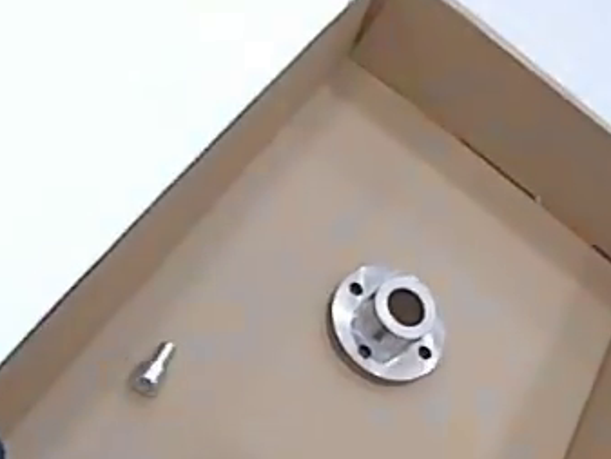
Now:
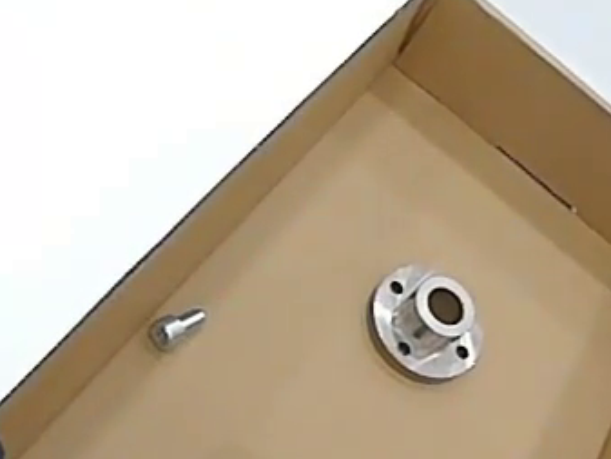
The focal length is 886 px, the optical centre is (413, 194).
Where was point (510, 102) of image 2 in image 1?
[470, 93]
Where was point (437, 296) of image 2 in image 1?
[398, 297]
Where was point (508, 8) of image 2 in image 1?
out of view
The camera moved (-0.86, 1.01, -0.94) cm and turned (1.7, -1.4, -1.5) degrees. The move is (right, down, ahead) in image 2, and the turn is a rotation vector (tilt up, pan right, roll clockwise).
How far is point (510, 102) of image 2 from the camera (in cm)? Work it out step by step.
Same point in image 1: (470, 93)
Lens distortion: small
Without the rotation = (470, 93) rotated by (-1.7, 1.4, 1.5) degrees = (494, 121)
Disparity in y = 121 - 102 = 19 px
Pixels from centre = 121 - 194 = -73 px
Depth = (focal length · move down - pixels from centre · move ahead) / disparity = (886 · 1.01 - (-73) · (-0.94)) / 19 = (894.86 - 68.62) / 19 = 826.24 / 19 = 43.5 cm
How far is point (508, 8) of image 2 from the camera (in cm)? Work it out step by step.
Same point in image 1: out of view, so can't triangulate
Estimated depth ≈ 137.9 cm
